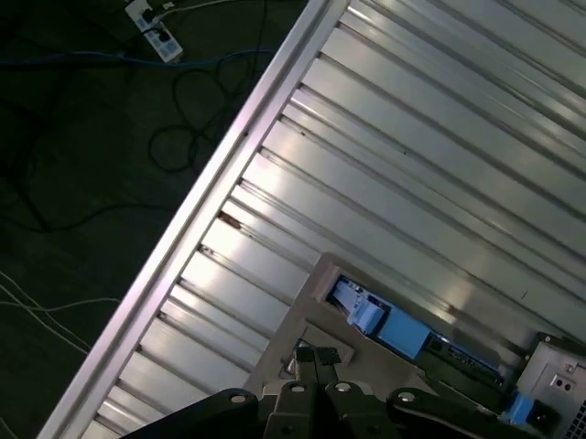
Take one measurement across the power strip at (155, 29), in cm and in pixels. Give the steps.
Actual span ≈ 7.4 cm
Opposite edges: (146, 37), (163, 24)
Span in pixels = √((163 - 146)² + (37 - 24)²) = 21 px
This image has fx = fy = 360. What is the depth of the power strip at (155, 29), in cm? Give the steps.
Depth = focal length · actual span / span in pixels = 360 · 7.4 / 21 = 126.9 cm
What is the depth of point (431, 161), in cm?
38.8
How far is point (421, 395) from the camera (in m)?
0.113
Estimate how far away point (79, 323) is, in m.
1.180
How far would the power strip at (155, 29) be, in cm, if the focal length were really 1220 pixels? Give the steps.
Depth = focal length · actual span / span in pixels = 1220 · 7.4 / 21 = 429.9 cm
